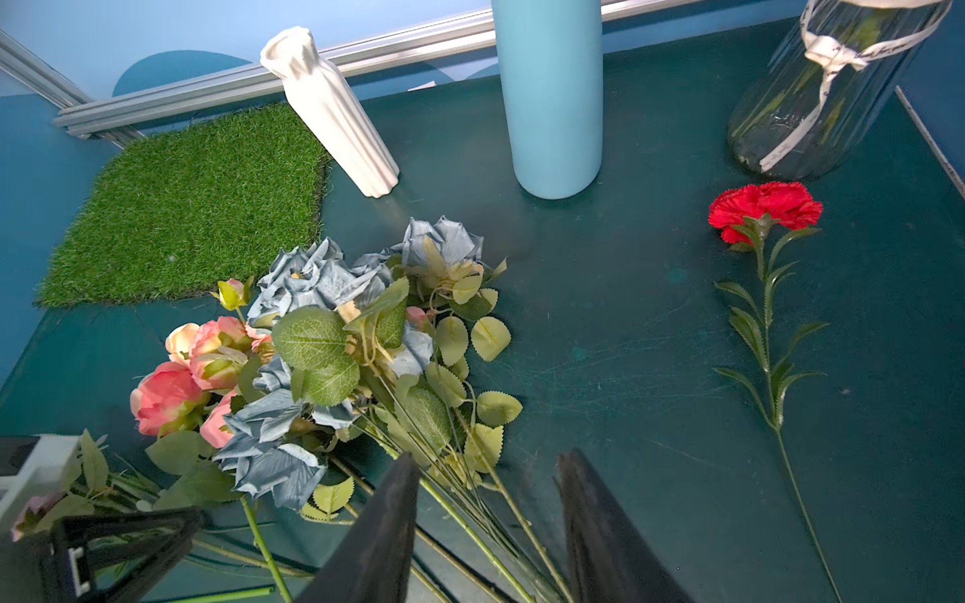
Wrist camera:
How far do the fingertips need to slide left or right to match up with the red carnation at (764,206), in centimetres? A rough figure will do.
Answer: 24 cm to the right
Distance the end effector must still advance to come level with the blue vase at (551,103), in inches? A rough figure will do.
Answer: 10 in
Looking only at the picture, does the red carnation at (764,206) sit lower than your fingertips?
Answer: no
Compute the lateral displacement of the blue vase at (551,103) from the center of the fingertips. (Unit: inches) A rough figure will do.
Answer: 2 in to the right
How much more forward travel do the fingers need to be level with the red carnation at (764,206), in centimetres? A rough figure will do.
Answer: 22 cm
